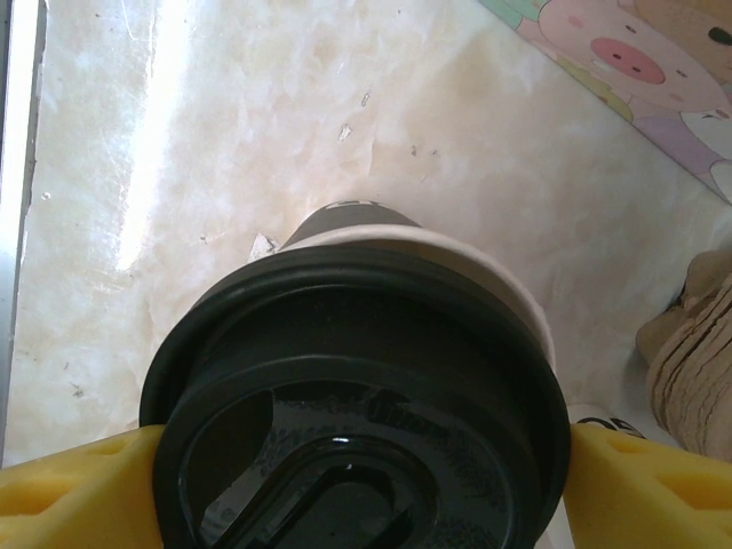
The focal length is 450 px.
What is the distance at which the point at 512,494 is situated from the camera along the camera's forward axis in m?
0.08

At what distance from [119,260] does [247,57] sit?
105 millimetres

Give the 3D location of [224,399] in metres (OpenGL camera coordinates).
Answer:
(-0.023, -0.019, -0.072)

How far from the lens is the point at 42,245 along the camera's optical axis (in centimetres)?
19.8

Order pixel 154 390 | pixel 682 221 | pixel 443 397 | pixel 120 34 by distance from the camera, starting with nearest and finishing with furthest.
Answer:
1. pixel 443 397
2. pixel 154 390
3. pixel 120 34
4. pixel 682 221

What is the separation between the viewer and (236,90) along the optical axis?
0.600 ft

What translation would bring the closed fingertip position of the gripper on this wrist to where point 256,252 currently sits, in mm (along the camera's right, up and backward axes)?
(-51, 48, -113)

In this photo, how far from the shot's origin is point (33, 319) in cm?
20.9

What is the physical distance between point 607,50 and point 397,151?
85mm

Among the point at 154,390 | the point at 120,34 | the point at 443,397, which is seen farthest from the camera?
the point at 120,34

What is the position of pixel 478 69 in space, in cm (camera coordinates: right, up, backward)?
(4.7, 8.8, -18.7)

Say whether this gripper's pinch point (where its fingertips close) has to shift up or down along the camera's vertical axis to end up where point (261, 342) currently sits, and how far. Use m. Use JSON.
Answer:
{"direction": "up", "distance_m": 0.025}

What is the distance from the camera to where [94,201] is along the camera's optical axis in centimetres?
19.3

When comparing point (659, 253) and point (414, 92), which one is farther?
point (659, 253)

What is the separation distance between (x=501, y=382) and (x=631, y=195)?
0.563 feet

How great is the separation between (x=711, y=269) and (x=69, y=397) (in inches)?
12.53

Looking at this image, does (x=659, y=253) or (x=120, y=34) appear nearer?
(x=120, y=34)

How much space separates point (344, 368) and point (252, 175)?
0.15m

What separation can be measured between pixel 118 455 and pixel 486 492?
0.07 metres

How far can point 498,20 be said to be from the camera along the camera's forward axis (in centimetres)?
18.1

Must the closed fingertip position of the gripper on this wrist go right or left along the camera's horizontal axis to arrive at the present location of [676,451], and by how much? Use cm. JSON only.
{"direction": "right", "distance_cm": 5.3}

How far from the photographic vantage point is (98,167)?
0.619 ft

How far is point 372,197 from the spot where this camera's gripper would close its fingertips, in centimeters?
13.1

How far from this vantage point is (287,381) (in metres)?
0.07

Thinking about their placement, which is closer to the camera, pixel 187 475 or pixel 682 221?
pixel 187 475

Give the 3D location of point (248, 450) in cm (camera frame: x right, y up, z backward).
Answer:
(-2.1, -3.0, -8.0)

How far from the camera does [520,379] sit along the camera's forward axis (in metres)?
0.09
